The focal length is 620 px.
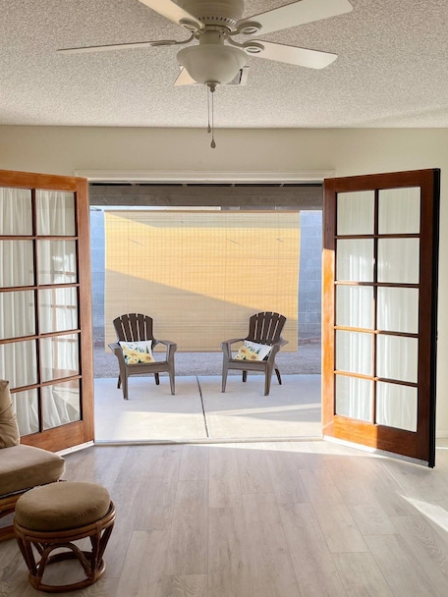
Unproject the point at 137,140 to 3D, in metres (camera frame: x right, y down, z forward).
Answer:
(-0.69, -1.25, 4.92)

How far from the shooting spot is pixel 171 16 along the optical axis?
79.2 inches

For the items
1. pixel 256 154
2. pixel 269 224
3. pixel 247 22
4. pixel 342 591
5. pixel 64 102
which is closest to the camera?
pixel 247 22

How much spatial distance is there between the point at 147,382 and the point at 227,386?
1015 millimetres

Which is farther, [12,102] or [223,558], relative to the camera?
[12,102]

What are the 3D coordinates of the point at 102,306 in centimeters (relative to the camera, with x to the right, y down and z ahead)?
(-178, 12, 916)

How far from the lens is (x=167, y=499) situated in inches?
149

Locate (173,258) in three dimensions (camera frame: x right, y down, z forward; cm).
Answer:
(-67, -53, 820)

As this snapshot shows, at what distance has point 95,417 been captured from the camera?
236 inches

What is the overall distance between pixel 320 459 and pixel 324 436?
0.47 m

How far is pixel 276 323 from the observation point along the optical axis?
25.2 ft

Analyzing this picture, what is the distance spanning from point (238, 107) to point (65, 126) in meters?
1.50

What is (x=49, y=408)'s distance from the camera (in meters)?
4.61

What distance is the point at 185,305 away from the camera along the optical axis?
816 cm

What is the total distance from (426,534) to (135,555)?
151 cm

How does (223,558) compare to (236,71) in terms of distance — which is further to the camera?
(223,558)

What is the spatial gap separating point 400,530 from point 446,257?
2385mm

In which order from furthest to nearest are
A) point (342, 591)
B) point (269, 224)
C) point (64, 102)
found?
point (269, 224), point (64, 102), point (342, 591)

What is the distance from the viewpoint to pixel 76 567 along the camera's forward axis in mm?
2991

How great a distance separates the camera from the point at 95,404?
259 inches

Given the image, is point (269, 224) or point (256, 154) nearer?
point (256, 154)

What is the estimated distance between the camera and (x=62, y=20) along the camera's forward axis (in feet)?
8.39

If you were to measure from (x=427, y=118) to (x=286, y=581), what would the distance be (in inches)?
130
